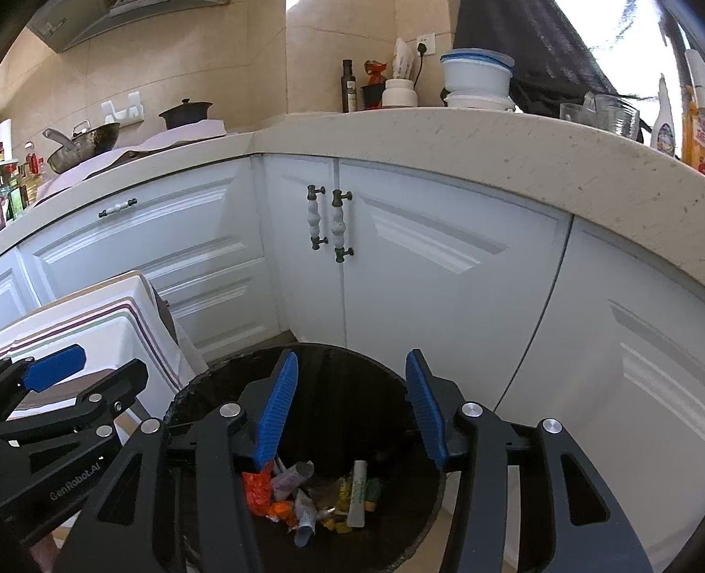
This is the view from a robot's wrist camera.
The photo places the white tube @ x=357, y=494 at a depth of 11.2 inches.
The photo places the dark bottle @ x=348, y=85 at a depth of 28.6 inches.
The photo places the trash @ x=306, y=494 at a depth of 11.7 inches.
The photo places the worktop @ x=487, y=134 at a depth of 6.7 inches.
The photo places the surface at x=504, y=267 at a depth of 9.2 inches.
